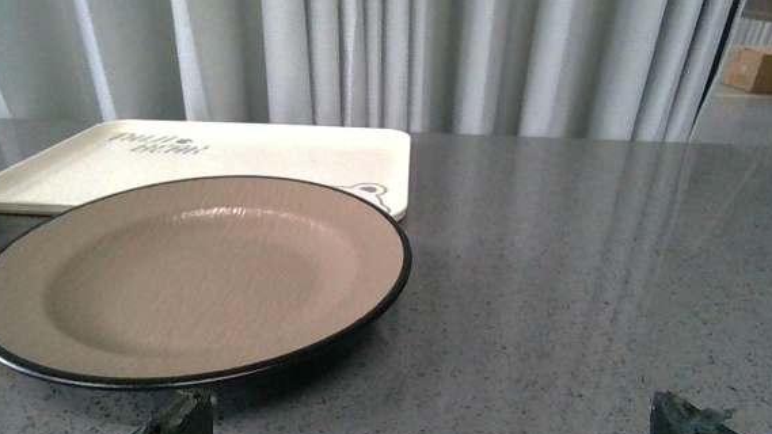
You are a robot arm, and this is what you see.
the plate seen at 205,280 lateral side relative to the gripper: left
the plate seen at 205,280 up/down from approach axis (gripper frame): down by 91 mm
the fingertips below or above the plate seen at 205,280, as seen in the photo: below
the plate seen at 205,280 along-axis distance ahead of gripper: 208 mm
